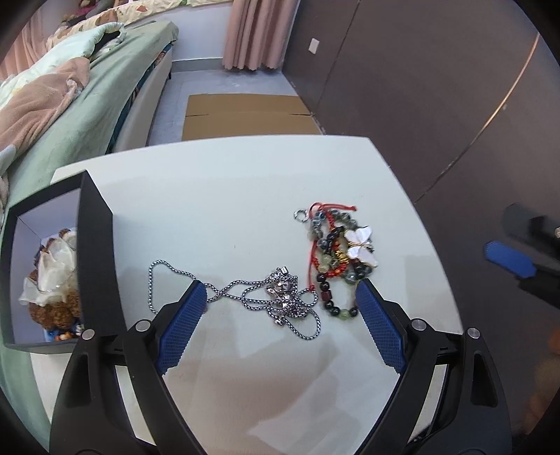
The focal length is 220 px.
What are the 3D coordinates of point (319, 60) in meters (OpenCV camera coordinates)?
(0.215, -0.894, 0.906)

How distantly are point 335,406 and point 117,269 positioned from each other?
201 millimetres

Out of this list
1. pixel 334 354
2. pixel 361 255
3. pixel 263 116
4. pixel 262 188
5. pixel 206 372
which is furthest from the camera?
pixel 263 116

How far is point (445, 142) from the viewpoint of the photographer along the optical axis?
1.424 ft

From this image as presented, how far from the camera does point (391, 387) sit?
128mm

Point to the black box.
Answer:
(94,245)

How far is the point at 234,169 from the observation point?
206 millimetres

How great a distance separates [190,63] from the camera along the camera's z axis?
115.3 centimetres

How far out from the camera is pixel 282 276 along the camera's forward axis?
16.3 centimetres

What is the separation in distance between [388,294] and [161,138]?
1.002 m

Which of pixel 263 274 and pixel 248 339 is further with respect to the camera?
pixel 263 274

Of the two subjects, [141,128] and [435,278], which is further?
[141,128]

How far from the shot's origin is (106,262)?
121 mm

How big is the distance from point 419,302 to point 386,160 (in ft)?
2.078

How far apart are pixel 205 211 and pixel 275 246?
0.067 metres

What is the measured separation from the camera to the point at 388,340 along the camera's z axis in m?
0.069

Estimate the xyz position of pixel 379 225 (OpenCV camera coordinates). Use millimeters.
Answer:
(103, 1, 209)

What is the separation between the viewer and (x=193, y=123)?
0.893 metres
